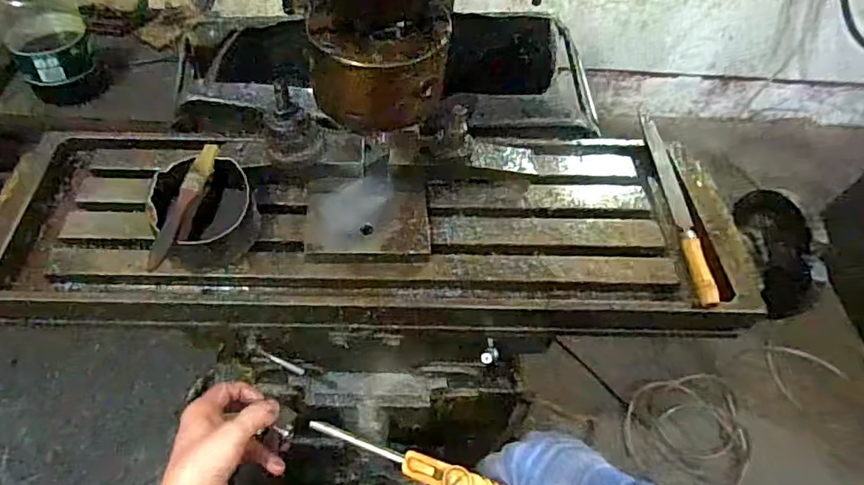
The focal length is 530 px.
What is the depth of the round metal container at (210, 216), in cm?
54.9
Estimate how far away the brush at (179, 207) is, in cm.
52.2
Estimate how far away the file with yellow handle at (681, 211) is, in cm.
59.0
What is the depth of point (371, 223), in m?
0.558
